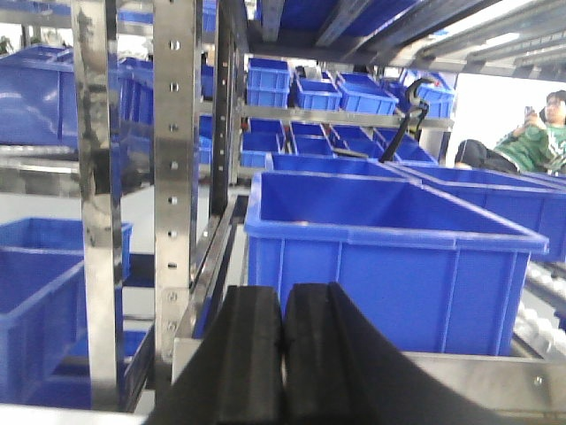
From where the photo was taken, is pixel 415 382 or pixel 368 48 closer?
pixel 415 382

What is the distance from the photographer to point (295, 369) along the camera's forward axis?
3.23 inches

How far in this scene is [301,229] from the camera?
483 millimetres

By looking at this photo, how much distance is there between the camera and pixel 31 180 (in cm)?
53.2

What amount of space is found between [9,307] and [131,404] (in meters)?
0.425

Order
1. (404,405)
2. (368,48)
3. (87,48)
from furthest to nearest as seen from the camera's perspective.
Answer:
1. (368,48)
2. (87,48)
3. (404,405)

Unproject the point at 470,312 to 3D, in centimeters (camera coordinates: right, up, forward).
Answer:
(22.1, -13.3, 52.2)

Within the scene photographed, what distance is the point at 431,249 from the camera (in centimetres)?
50.1

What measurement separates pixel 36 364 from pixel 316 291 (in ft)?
2.479

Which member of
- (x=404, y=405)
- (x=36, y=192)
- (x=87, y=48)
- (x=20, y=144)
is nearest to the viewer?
(x=404, y=405)

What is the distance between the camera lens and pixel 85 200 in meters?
0.540

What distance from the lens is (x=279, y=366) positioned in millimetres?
83

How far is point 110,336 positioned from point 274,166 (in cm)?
79.0

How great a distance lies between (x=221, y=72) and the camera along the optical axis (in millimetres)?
1116

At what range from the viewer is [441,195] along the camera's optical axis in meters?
0.778

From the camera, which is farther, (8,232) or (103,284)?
(8,232)

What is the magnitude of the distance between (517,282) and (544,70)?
0.991 m

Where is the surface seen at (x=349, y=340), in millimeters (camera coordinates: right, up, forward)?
(13, -28, 87)

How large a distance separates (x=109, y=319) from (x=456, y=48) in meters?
0.983

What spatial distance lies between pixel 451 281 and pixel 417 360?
0.342 ft

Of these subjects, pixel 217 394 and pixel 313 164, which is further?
pixel 313 164

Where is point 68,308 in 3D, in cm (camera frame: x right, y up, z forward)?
(-39.4, -20.0, 80.6)

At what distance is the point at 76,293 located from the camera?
2.736ft
